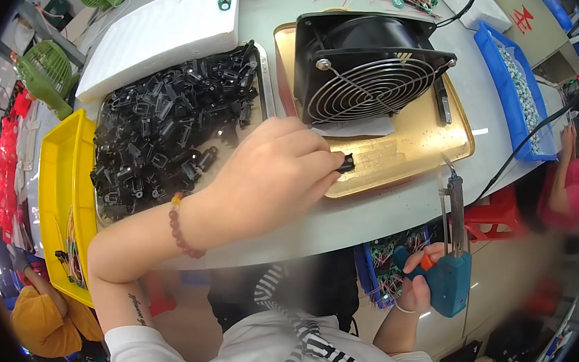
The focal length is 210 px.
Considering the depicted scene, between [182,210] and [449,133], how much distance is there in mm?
317

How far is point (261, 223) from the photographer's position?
0.494ft

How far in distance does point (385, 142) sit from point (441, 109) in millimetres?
109

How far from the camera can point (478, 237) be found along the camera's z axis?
0.908 metres

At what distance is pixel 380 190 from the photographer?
0.892ft

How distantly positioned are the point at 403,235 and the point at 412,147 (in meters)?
0.535

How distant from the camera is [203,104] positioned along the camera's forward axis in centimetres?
25.9

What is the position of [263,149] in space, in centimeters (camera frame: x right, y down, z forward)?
(-1.7, -2.1, 13.6)

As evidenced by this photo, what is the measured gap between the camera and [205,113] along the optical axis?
0.833ft

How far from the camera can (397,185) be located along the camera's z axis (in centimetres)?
27.4

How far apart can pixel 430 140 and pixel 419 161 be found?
0.036 metres

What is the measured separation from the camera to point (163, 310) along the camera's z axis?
2.988 feet

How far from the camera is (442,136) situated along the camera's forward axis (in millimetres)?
214

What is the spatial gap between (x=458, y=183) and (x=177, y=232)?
24.2 cm

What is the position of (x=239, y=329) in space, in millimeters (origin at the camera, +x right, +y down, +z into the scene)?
(-100, 292, 335)

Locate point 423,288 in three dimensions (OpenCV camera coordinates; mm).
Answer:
(157, 130, 192)

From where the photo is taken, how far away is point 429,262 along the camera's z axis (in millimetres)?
200
